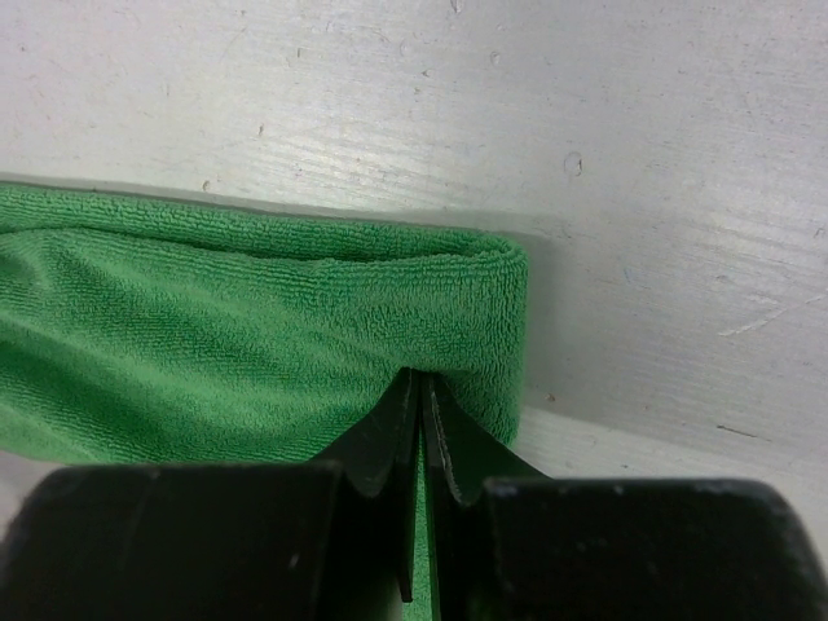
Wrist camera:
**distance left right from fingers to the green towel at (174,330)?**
Around 0.078m left.

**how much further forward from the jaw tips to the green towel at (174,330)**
Looks like 0.018m.

